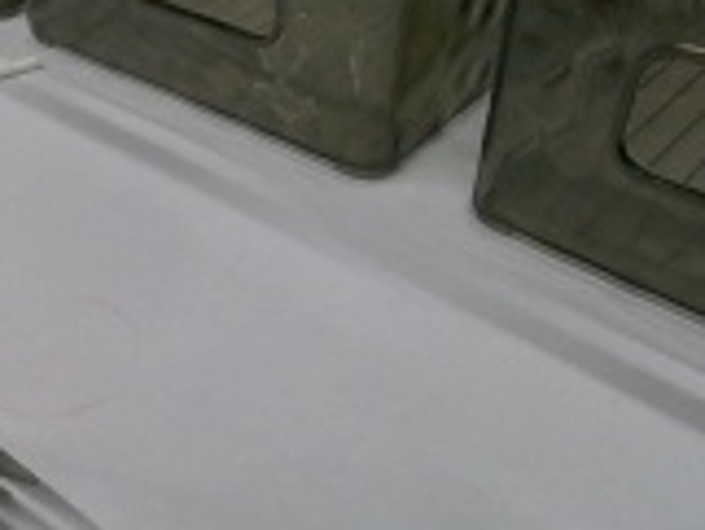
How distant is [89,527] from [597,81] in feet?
0.475

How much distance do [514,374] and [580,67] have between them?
69 millimetres

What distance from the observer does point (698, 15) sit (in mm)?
205

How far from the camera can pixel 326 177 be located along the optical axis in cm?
27.3

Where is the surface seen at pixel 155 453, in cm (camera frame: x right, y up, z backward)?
(-4.2, -4.0, -19.7)

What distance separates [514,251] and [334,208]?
0.048 meters

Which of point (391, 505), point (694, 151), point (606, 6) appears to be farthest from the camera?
point (694, 151)

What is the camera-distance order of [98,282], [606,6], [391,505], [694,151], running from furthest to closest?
[694,151], [98,282], [606,6], [391,505]

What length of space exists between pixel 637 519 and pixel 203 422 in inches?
3.46

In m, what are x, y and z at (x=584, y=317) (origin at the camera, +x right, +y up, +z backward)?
(0.052, -0.013, -0.236)

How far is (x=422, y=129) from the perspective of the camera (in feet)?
0.922

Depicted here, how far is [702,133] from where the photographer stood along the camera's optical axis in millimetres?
298

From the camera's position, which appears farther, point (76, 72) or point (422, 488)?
point (76, 72)

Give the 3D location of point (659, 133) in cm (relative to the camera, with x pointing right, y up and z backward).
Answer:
(8.5, 3.7, -29.6)

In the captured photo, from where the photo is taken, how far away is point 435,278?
243mm

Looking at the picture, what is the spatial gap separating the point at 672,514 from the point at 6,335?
14.9cm

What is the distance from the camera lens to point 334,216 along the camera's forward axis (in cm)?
26.0

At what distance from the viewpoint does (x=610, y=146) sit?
0.756ft

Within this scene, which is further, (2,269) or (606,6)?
(2,269)

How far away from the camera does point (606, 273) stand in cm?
24.8

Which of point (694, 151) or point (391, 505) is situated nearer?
point (391, 505)

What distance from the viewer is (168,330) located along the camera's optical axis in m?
0.224
